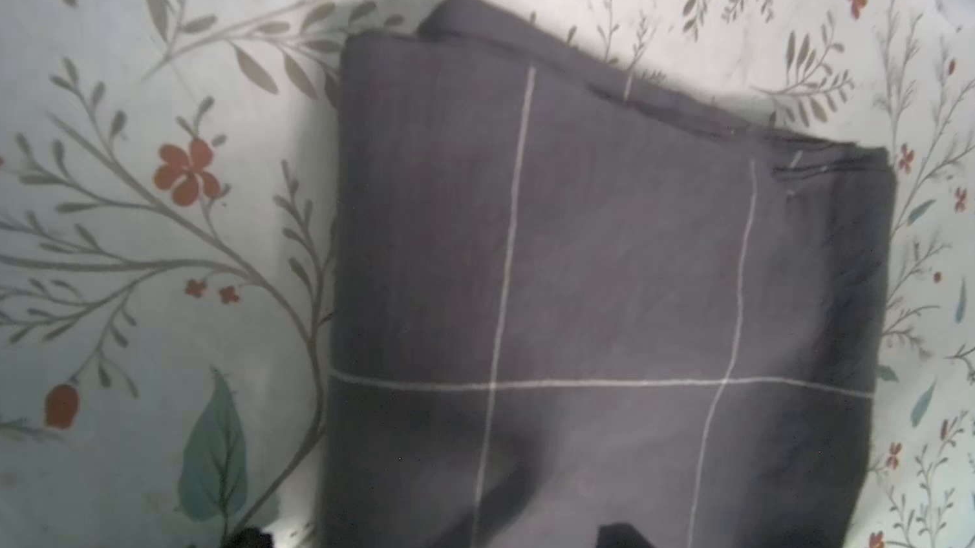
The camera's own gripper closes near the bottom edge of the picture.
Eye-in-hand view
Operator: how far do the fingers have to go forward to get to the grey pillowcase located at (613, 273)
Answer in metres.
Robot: 0.048 m from the fingertips.
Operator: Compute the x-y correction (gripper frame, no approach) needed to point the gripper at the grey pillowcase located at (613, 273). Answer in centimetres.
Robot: It's 5.1 cm to the right and 4.0 cm up in the gripper's frame.
